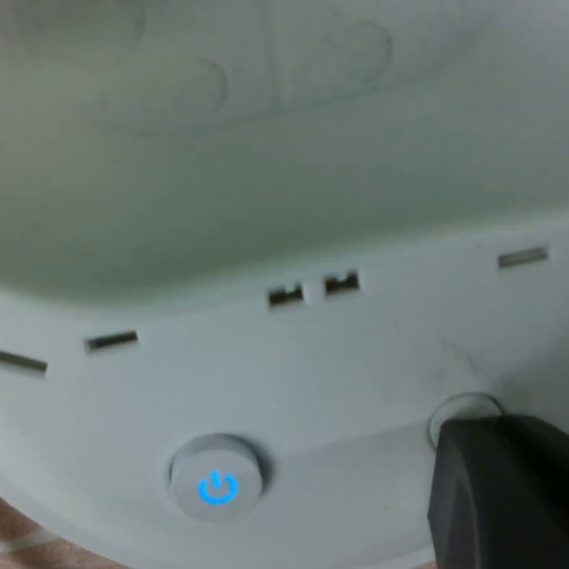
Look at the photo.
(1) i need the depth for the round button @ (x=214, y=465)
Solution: 0.12 m.
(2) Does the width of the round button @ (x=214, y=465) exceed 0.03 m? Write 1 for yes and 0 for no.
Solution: 0
